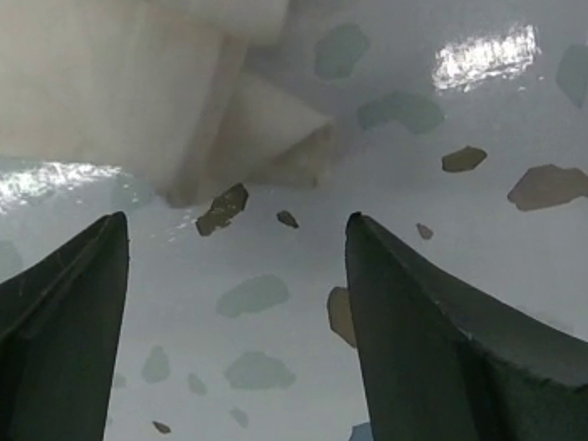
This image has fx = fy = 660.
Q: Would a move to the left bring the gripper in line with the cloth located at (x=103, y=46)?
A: Yes
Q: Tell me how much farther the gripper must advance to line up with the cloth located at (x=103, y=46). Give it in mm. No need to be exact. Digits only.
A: 24
